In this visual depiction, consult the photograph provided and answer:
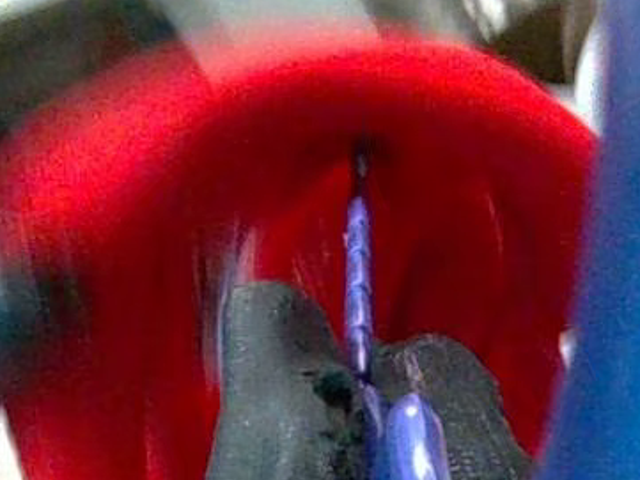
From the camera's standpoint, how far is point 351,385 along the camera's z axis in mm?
71

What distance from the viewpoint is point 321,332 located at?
0.269 feet

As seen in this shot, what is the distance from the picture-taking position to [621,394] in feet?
0.179

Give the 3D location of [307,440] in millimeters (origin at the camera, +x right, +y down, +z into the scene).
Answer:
(-1, 18, 62)

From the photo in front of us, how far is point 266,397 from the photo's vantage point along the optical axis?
6.7 cm

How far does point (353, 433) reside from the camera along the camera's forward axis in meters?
0.066

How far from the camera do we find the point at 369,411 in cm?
7.1

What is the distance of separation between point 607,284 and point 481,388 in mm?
20

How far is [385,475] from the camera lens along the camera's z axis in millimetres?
63

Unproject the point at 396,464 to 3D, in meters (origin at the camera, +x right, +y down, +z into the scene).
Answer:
(0.007, 0.020, 0.061)

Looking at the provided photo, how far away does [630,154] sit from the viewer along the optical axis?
0.187ft

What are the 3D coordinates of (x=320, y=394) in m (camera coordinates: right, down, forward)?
(0.000, 0.015, 0.068)

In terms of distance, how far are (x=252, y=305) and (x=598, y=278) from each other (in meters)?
0.040

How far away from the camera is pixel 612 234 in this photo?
5.9 cm
